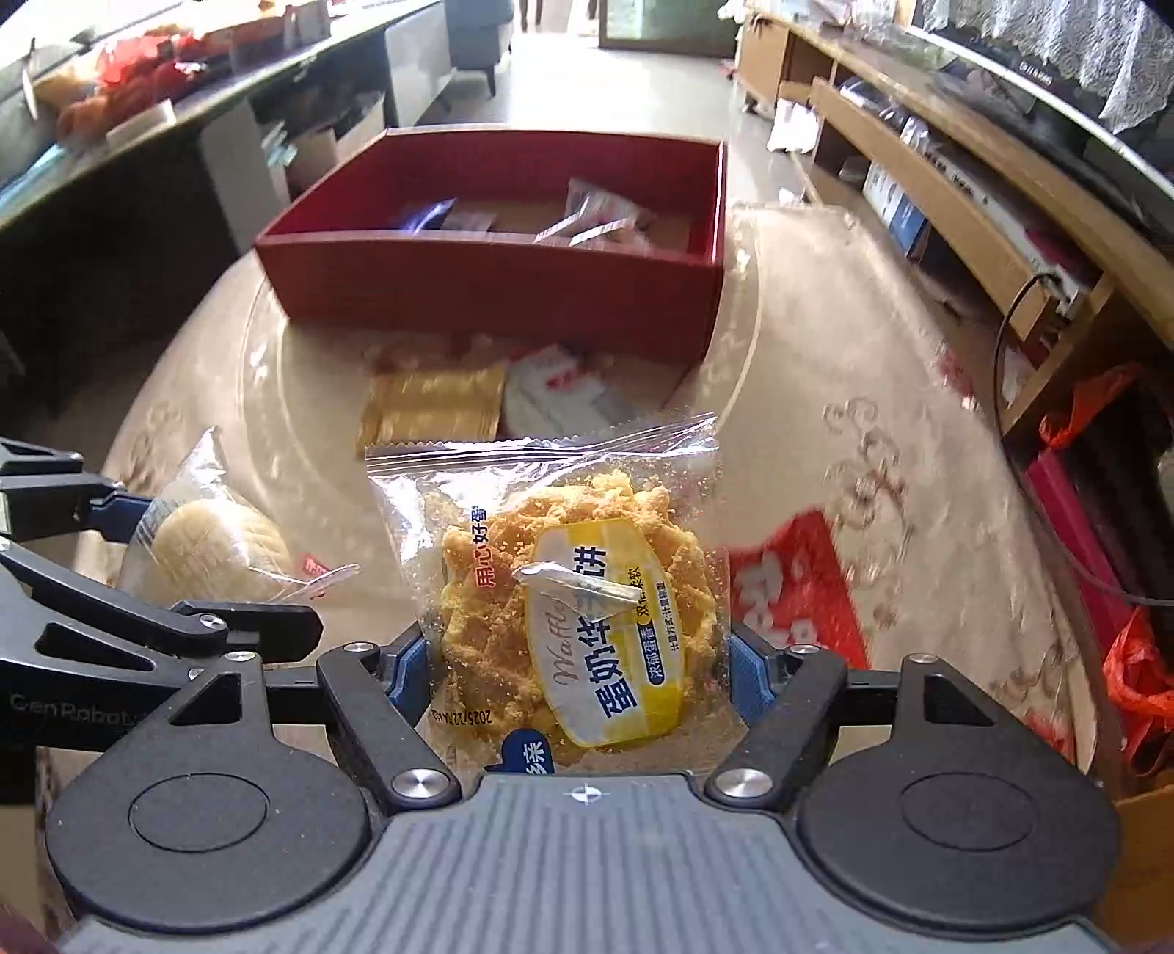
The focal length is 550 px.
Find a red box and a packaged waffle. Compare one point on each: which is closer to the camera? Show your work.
Red box: pixel (336, 260), depth ≈ 26.8 cm
Packaged waffle: pixel (564, 577), depth ≈ 11.8 cm
Comparison: 11.8 < 26.8
Answer: packaged waffle
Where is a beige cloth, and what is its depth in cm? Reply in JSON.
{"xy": [829, 376], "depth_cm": 29.0}
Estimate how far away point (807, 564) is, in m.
0.21
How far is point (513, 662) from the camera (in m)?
0.11
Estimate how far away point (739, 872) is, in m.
0.04
